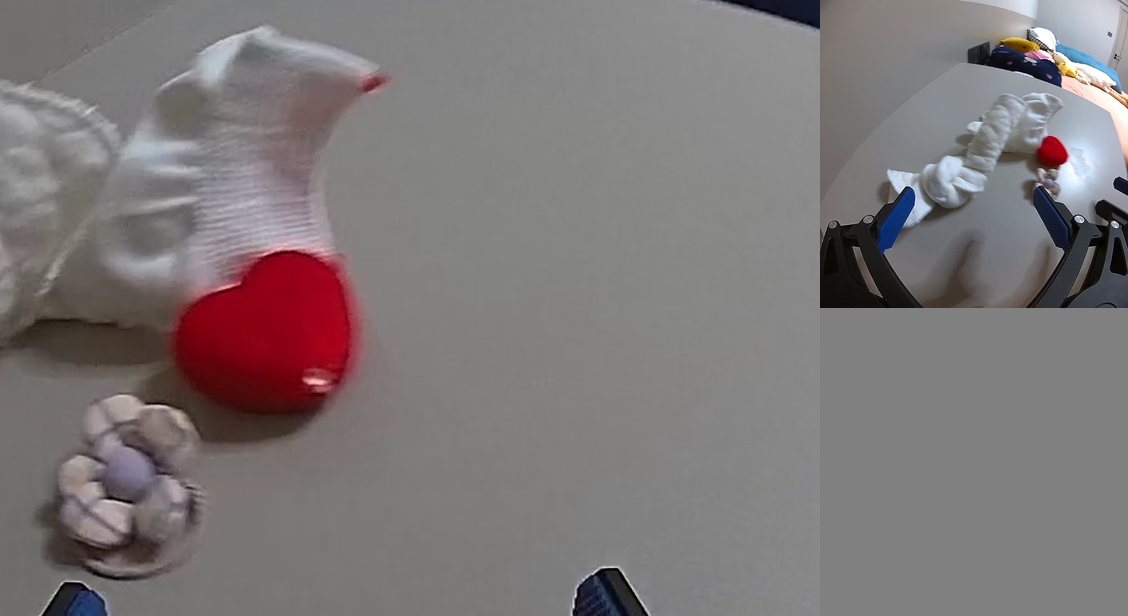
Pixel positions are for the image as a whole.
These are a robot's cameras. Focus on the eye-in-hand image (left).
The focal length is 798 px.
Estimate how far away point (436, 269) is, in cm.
22.3
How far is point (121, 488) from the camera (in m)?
0.181
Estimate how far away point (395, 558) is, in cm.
16.8
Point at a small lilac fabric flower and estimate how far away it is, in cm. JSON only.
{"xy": [127, 495], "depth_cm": 18.2}
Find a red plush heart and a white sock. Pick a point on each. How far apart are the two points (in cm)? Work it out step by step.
Red plush heart: pixel (265, 333), depth ≈ 19.2 cm
White sock: pixel (225, 191), depth ≈ 20.2 cm
Offset in the image plane ≈ 4.0 cm
Depth offset = 20.2 - 19.2 = 1.0 cm
Total distance = sqrt(offset in the image plane^2 + depth offset^2) = sqrt(4.0^2 + 1.0^2) = 4.1 cm
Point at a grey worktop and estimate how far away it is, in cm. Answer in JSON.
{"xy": [664, 321], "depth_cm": 19.1}
